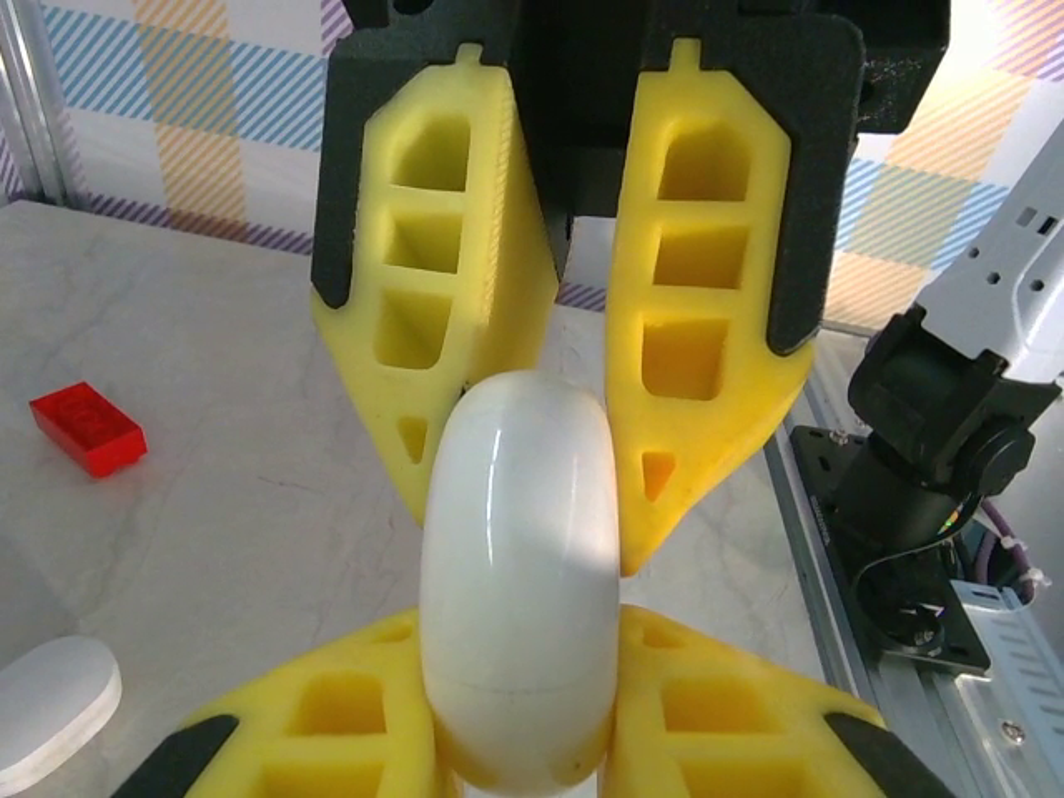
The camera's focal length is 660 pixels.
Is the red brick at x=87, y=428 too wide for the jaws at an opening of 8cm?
No

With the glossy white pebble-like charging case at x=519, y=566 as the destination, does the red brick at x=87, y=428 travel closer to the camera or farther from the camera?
Closer

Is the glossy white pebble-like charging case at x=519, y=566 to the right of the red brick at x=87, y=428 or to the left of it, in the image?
Right

